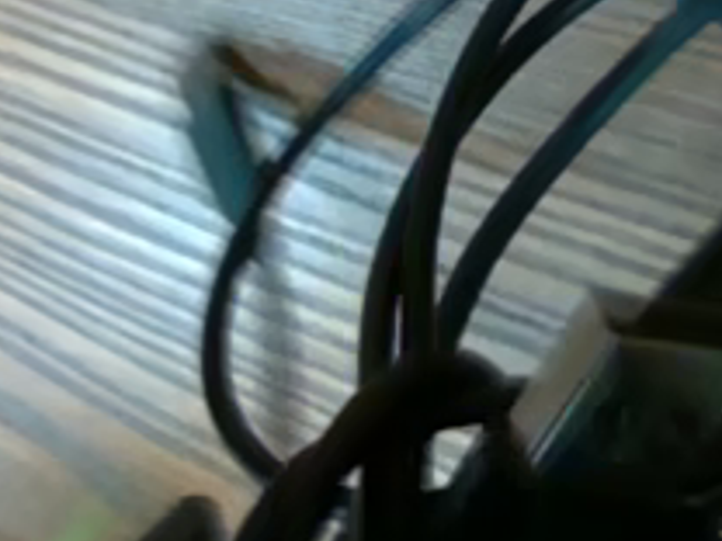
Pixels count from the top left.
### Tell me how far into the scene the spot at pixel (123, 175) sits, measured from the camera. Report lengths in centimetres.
Approximately 26.3 cm

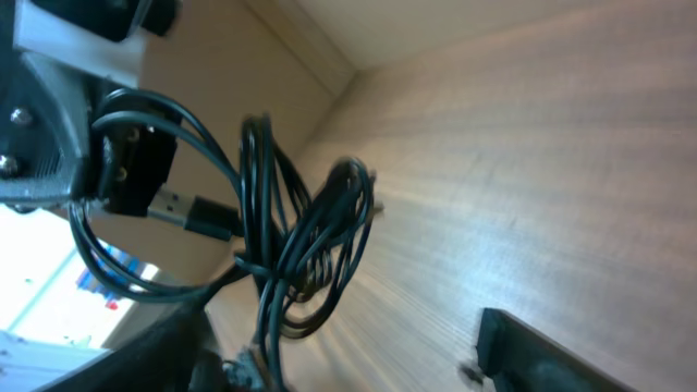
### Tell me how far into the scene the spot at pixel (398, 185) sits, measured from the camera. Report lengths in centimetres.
Approximately 60.6 cm

